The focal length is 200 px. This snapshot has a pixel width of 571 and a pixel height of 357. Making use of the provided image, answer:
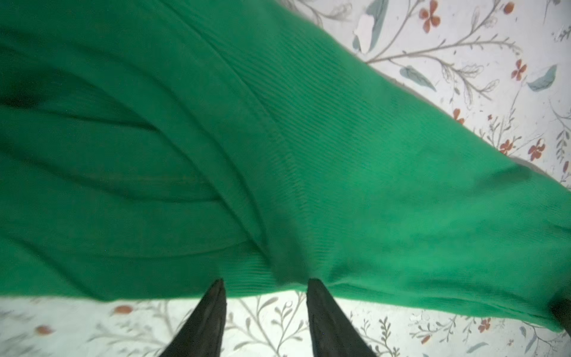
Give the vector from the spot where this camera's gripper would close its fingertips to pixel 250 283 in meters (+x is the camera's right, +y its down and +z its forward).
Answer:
(-0.010, 0.004, 0.016)

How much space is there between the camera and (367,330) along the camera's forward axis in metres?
0.155

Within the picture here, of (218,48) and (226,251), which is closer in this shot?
(218,48)

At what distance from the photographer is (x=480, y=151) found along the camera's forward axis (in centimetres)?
13.3

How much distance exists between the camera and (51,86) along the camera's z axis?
0.248 feet

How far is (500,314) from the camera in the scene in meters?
0.182

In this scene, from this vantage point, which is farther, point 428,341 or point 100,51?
point 428,341

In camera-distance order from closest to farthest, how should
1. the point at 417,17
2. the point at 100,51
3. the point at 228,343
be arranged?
the point at 100,51, the point at 417,17, the point at 228,343

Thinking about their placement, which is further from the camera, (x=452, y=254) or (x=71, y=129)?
(x=452, y=254)

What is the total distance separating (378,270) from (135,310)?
0.489 feet

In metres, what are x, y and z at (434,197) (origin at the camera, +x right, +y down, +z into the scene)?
(0.108, 0.013, 0.131)

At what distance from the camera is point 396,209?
0.126 m

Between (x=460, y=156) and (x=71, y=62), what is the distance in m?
0.208

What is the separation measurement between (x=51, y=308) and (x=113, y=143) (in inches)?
3.42

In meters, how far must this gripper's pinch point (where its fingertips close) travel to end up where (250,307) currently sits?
0.041

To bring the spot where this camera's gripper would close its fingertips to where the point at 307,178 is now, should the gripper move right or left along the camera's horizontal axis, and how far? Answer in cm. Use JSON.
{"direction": "right", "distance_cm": 2.0}

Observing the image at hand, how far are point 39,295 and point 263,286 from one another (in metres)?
0.107

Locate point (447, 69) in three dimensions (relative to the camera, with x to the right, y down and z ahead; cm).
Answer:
(10.4, -5.9, 11.7)

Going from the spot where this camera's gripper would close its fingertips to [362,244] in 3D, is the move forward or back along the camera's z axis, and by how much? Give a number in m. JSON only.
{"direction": "forward", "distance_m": 0.033}

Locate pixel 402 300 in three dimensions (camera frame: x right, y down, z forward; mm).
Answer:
(102, 89, 153)

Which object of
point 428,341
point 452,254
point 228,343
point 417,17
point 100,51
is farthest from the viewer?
point 428,341

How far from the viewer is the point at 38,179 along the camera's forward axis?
0.266 ft

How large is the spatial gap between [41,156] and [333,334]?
12.6 cm

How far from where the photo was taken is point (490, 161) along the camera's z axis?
136mm

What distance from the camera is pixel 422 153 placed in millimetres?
122

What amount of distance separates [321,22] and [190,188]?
0.098m

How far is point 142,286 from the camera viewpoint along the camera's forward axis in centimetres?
10.0
